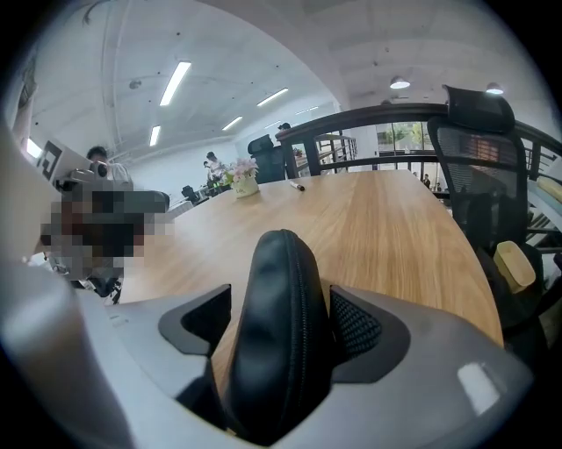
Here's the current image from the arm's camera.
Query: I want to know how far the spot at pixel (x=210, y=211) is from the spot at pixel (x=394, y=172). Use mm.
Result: 771 millimetres
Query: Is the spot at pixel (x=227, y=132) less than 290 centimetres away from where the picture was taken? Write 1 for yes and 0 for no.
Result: 0
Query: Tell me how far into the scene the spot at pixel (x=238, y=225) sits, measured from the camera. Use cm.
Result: 32.8 centimetres
